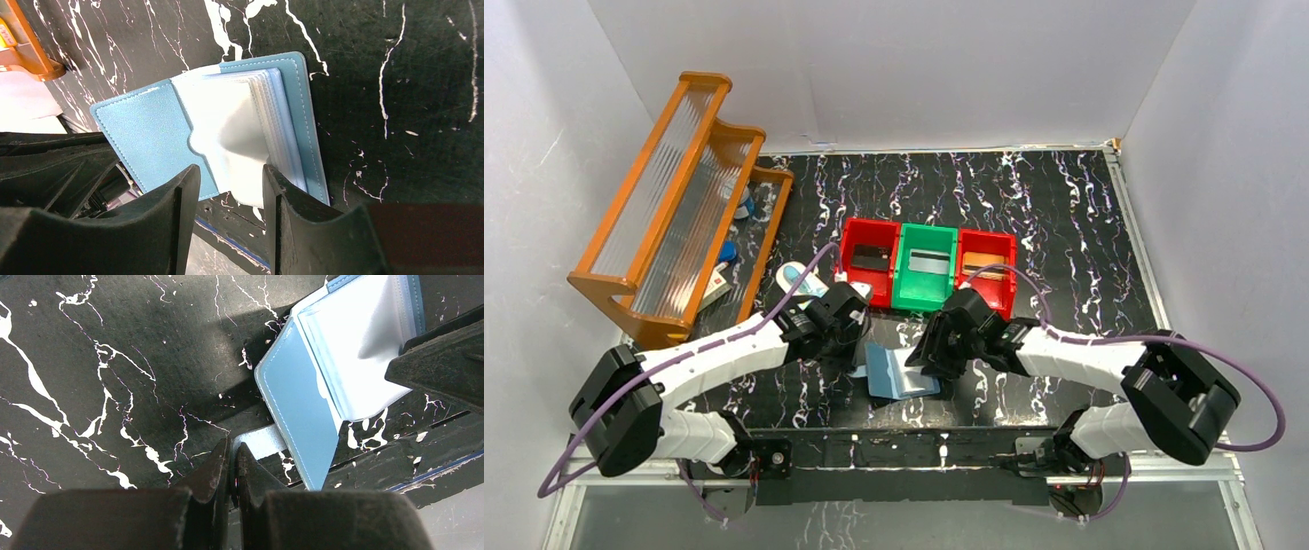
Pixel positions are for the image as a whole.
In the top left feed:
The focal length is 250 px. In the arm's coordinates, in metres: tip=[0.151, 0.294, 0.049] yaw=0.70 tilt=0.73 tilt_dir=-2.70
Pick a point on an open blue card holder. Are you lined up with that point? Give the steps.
Open blue card holder: at (148, 137)
Where the gripper would land if lowered vertically: (243, 158)
Gap right in the image ≈ -0.067 m
Gap up in the image ≈ -0.004 m
Image right, in the arm's axes = (cos(yaw), sin(yaw)) = (cos(0.70), sin(0.70)) = (0.765, 0.644)
Image up, in the arm's axes = (-sin(yaw), cos(yaw)) = (-0.644, 0.765)
Move = gap right * image right + gap up * image up = -0.067 * (0.765, 0.644) + (-0.004) * (-0.644, 0.765) = (-0.049, -0.046) m
New position = tip + move = (0.151, 0.294) + (-0.049, -0.046) = (0.102, 0.248) m
Distance to move = sqrt((-0.049)^2 + (-0.046)^2) = 0.067 m
Lined up (within 0.02 m)? 0.067 >= 0.02, so no
